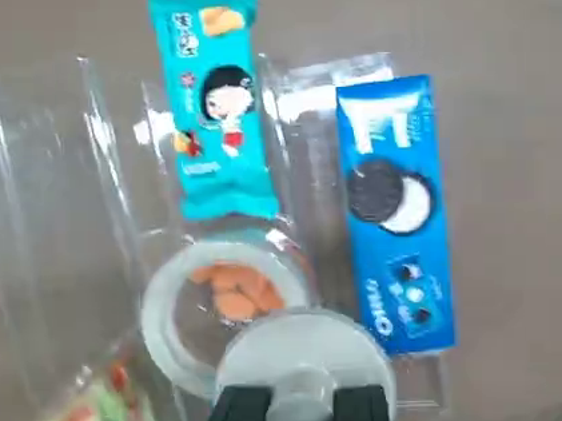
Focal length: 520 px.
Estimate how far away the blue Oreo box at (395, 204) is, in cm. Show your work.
True span ~ 17.3 cm
Opposite edges: (381, 81), (412, 352)
Span in pixels = sqrt((412 - 381)**2 + (352 - 81)**2) = 273 px
Distance = focal length * true span / span in pixels = 520 * 17.3 / 273 = 33.0 cm
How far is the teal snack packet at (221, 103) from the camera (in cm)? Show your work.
True span ~ 4.7 cm
Opposite edges: (171, 109), (260, 100)
Span in pixels = sqrt((260 - 171)**2 + (109 - 100)**2) = 89 px
Distance = focal length * true span / span in pixels = 520 * 4.7 / 89 = 27.5 cm
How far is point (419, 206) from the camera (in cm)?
32.6
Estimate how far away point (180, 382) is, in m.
0.244
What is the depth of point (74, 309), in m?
0.413
